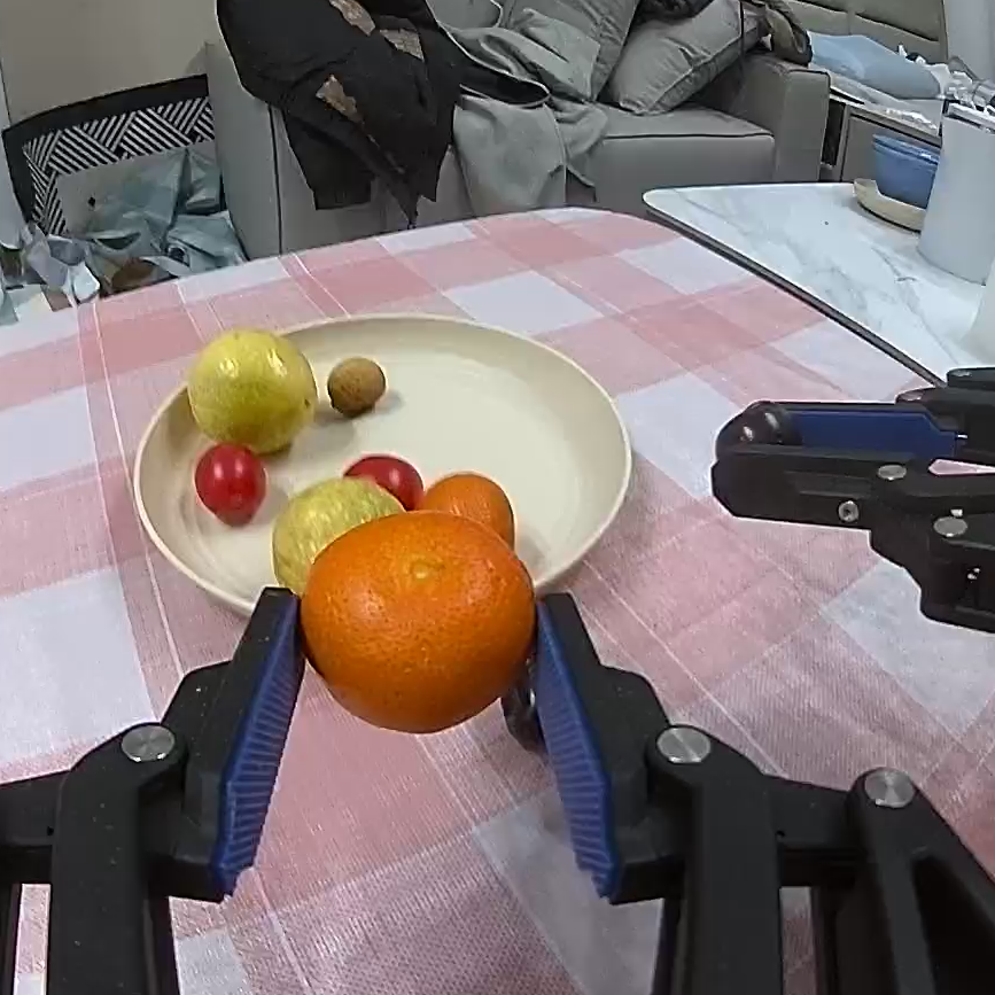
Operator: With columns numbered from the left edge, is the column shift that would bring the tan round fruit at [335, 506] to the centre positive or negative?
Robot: positive
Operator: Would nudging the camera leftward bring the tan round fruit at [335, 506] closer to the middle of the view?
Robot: yes
